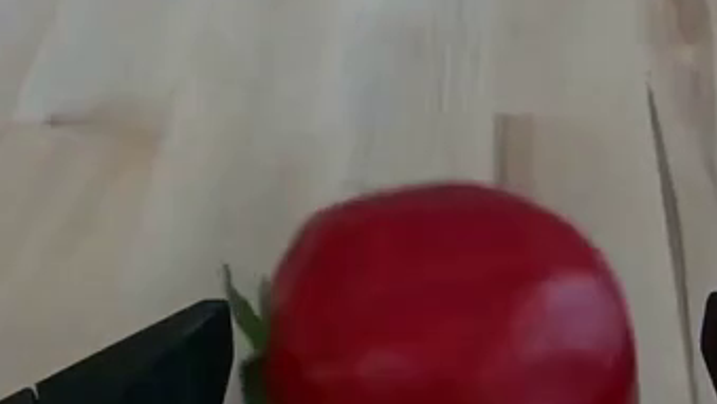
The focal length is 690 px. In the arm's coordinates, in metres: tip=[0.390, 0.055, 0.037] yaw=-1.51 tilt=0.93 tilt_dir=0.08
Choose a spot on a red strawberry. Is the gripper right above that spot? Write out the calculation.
Red strawberry: pixel (445, 386)
Spot straight below the gripper: (486, 334)
Error right in the image ≈ -0.007 m
Error up in the image ≈ -0.015 m
Image right, in the arm's axes = (cos(yaw), sin(yaw)) = (cos(-1.51), sin(-1.51)) = (0.061, -0.998)
Image up, in the arm's axes = (-sin(yaw), cos(yaw)) = (0.998, 0.061)
Move = error right · image right + error up · image up = -0.007 · (0.061, -0.998) + (-0.015) · (0.998, 0.061) = (-0.015, 0.006) m
Goal = tip + move = (0.390, 0.055) + (-0.015, 0.006) = (0.375, 0.061) m
Length of the move = √((-0.015)² + 0.006²) = 0.016 m
Lined up (within 0.02 m)? 0.016 < 0.02, so yes
